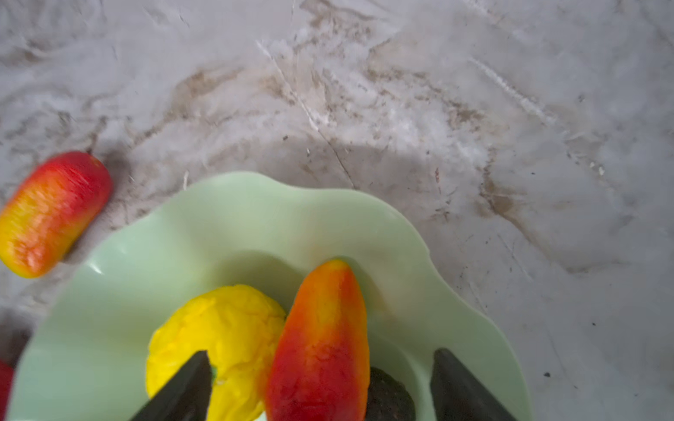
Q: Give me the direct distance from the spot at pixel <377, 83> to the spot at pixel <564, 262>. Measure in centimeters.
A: 15.8 centimetres
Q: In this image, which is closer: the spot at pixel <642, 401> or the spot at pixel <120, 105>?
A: the spot at pixel <642, 401>
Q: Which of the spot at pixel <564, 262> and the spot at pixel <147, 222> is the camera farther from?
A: the spot at pixel <564, 262>
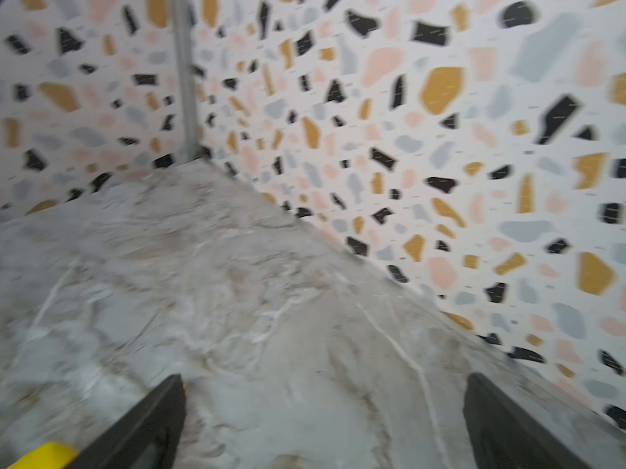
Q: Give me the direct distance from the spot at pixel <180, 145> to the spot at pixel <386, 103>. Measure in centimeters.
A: 58.9 centimetres
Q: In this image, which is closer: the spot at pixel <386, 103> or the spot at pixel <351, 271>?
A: the spot at pixel <386, 103>
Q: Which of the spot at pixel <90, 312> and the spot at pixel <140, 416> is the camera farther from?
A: the spot at pixel <90, 312>
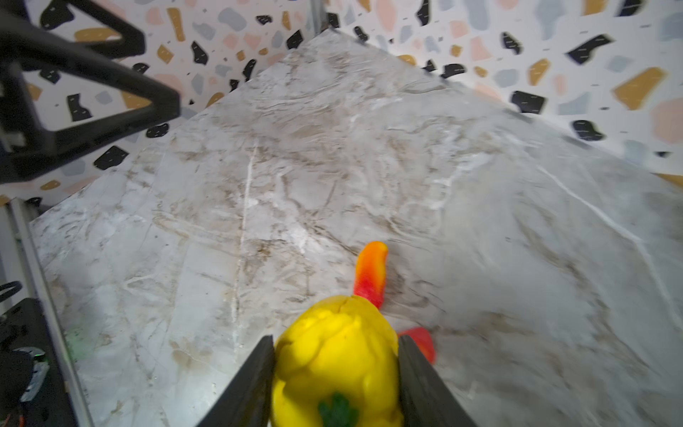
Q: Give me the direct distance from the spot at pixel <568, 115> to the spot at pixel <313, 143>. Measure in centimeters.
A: 43.9 centimetres
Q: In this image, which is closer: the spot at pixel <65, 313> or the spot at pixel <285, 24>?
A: the spot at pixel <65, 313>
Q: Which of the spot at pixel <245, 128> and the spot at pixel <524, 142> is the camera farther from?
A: the spot at pixel <245, 128>
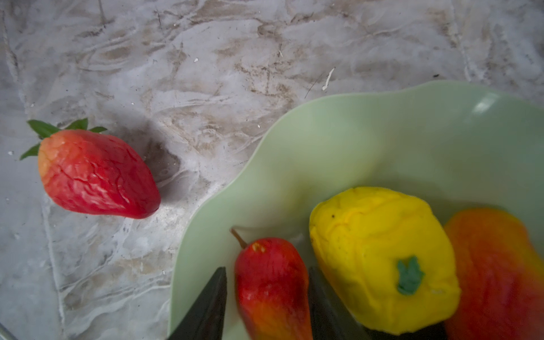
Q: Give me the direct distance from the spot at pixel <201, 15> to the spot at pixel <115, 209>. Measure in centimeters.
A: 15.7 centimetres
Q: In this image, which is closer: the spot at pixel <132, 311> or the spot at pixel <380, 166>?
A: the spot at pixel <380, 166>
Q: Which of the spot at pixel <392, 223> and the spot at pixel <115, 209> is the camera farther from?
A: the spot at pixel <115, 209>
